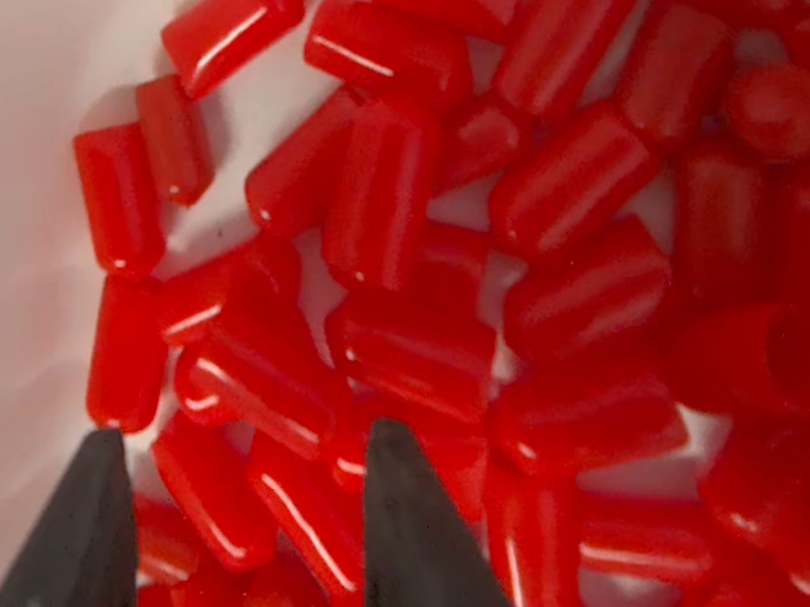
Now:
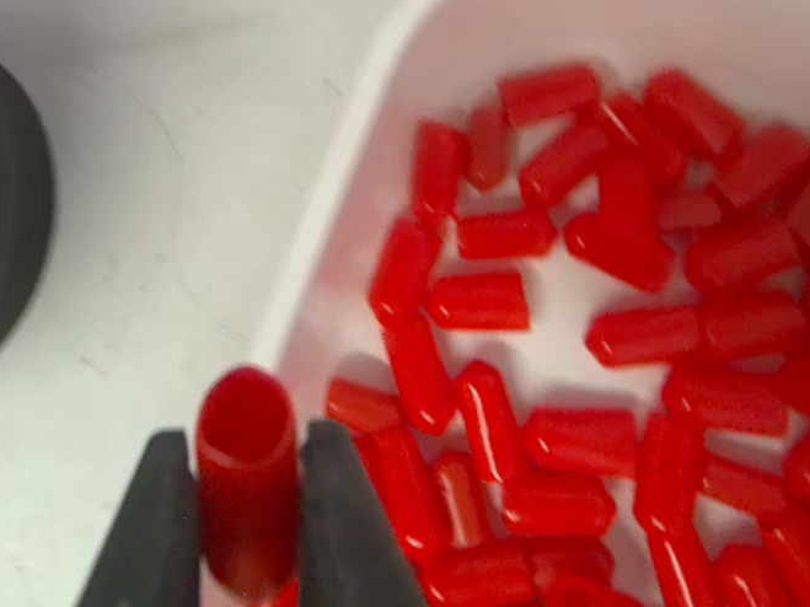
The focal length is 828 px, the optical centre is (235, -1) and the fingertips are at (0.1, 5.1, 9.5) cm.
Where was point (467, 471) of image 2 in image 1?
[290, 596]
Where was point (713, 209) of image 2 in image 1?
[506, 125]
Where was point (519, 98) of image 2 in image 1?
[190, 48]
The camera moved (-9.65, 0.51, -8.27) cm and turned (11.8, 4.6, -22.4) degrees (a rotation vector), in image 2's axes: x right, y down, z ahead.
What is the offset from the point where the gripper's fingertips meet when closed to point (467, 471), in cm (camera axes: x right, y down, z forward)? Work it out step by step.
Same point in image 1: (290, 596)
Lens distortion: small
Corrected for the turn = (290, 596) rotated by (-11.8, -4.6, 22.4) degrees = (-89, 864)
Parallax in x = -89 - 467 = -556 px
Pixels from centre = -89 - 235 = -324 px
Depth = (focal length * move right - pixels from centre * move ahead) / parallax = (828 * (-9.65) - (-324) * (-8.27)) / (-556) = (-7990.2 - 2679.48) / (-556) = -10669.68 / (-556) = 19.2 cm
Right of the camera ≈ 5.4 cm
Down from the camera ≈ 10.2 cm
From the fingertips = (right, down, depth) - fingertips = (5.4, 10.2, 19.2) - (0.1, 5.1, 9.5) = (5.3, 5.1, 9.7) cm
If I closed now, would that point be between the fingertips? no
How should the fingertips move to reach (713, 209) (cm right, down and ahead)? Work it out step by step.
Same point in image 1: (506, 125)
Lens distortion: small
Corrected for the turn = (506, 125) rotated by (-11.8, -4.6, 22.4) degrees = (346, 387)
Parallax in x = 346 - 713 = -367 px
Pixels from centre = 346 - 235 = 111 px
Depth = (focal length * move right - pixels from centre * move ahead) / parallax = (828 * (-9.65) - 111 * (-8.27)) / (-367) = (-7990.2 - (-917.97)) / (-367) = -7072.23 / (-367) = 19.3 cm
Right of the camera ≈ 11.2 cm
Down from the camera ≈ 4.6 cm
From the fingertips = (right, down, depth) - fingertips = (11.2, 4.6, 19.3) - (0.1, 5.1, 9.5) = (11.1, -0.5, 9.8) cm
If I closed now, would that point be between the fingertips? no
